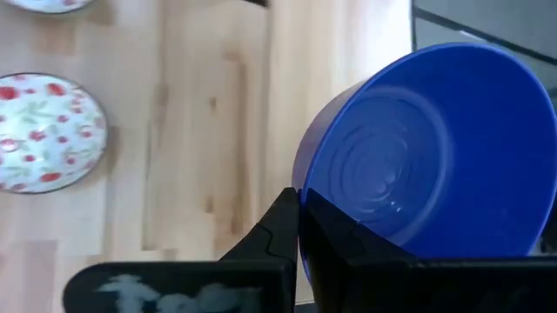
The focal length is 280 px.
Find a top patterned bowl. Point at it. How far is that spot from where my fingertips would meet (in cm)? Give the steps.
Where the fingertips would meet: pixel (305, 205), depth ≈ 10.9 cm
Top patterned bowl: pixel (53, 118), depth ≈ 31.9 cm
Ahead = object depth − fingertip depth = 31.9 − 10.9 = 21.0 cm
Right of the fingertips ≈ -26.6 cm
Down from the fingertips ≈ -6.2 cm
Distance = √(ahead² + right² + down²) = √(21.0² + (-26.6)² + (-6.2)²) = 34.5 cm
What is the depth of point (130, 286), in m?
0.034
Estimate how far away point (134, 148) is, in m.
0.361
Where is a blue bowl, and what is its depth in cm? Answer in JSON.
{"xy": [426, 155], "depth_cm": 15.6}
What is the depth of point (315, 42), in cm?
31.1
